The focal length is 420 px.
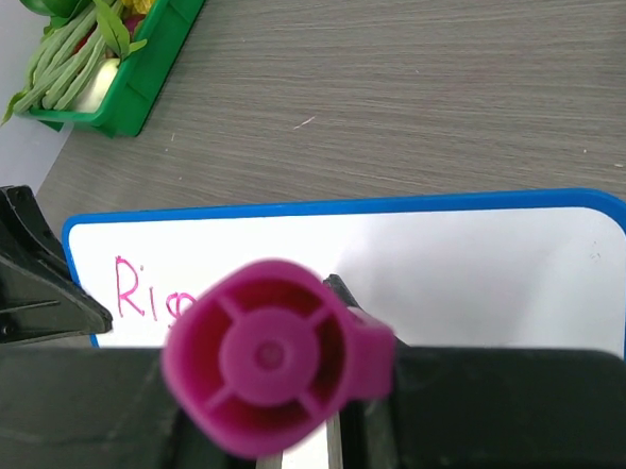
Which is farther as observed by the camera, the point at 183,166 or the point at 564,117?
the point at 183,166

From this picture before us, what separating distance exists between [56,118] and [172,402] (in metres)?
0.614

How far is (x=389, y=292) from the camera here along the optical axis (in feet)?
0.557

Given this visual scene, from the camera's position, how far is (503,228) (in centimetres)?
14.1

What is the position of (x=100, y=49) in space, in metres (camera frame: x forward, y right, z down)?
(0.503, -0.260, -0.226)

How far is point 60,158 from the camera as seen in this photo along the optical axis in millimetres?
615

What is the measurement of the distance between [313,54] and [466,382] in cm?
44.7

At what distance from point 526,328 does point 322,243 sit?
8.4 cm

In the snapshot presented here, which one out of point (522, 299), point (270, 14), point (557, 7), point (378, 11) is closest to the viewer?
point (522, 299)

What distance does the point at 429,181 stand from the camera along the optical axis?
0.320m

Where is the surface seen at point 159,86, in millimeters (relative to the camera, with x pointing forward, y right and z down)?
(543, -201, -194)

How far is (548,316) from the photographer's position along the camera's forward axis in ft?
0.467

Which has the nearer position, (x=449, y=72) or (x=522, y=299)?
(x=522, y=299)

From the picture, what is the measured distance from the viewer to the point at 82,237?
0.251m

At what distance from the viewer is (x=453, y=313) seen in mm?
159

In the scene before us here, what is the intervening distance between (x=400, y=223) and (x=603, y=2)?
0.934 feet

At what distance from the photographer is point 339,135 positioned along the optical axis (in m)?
0.378

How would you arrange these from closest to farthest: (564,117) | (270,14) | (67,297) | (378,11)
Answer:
1. (67,297)
2. (564,117)
3. (378,11)
4. (270,14)

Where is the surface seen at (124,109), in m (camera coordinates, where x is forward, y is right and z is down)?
(0.508, -0.231, -0.154)

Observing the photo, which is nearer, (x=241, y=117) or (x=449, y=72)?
(x=449, y=72)

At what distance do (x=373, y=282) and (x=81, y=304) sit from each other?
0.193m

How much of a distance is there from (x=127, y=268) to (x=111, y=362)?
0.746 ft

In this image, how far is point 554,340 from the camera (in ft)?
0.473
